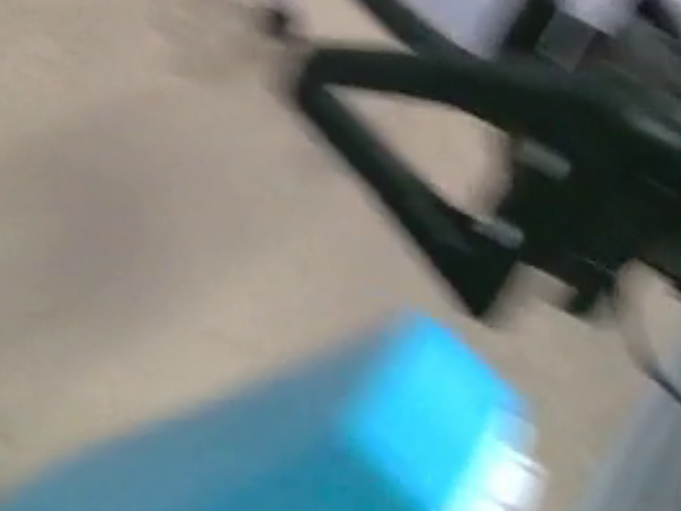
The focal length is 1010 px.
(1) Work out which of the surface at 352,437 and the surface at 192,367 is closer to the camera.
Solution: The surface at 352,437
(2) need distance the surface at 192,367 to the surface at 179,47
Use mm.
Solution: About 189 mm
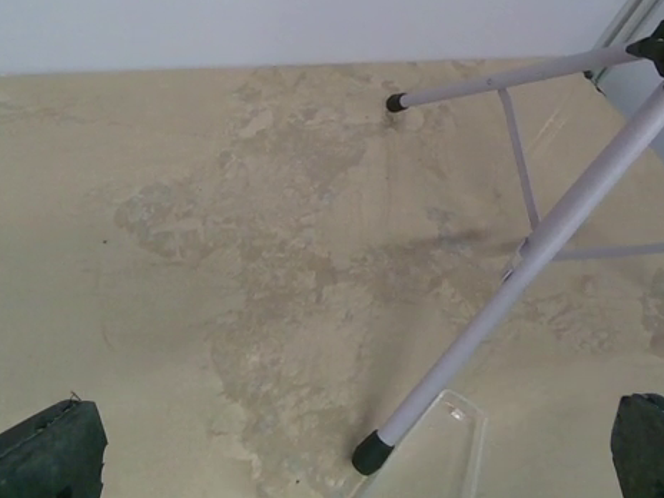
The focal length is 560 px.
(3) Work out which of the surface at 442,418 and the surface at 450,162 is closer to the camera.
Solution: The surface at 442,418
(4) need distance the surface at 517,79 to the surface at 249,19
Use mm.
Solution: About 266 mm
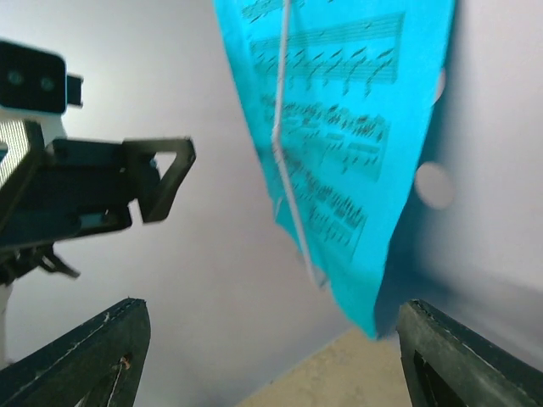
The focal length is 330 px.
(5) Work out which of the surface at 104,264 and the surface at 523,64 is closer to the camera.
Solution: The surface at 523,64
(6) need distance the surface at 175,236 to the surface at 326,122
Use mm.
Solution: About 606 mm
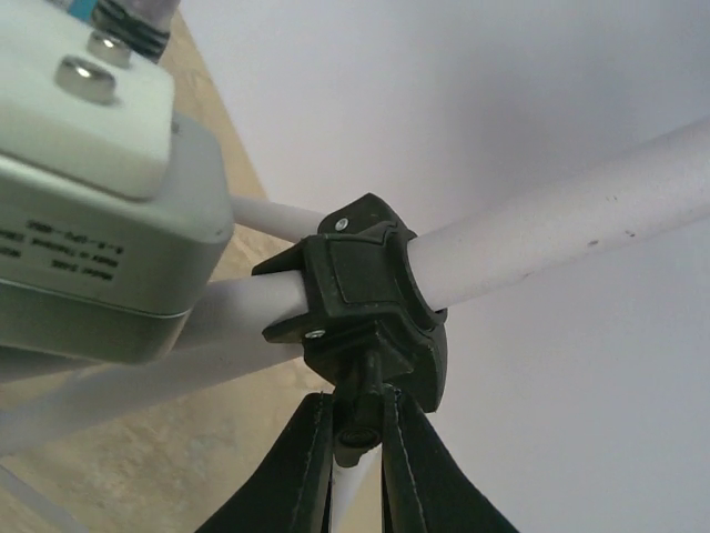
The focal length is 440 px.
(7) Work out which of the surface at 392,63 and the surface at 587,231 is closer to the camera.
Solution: The surface at 587,231
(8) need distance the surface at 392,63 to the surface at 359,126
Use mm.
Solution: About 74 mm
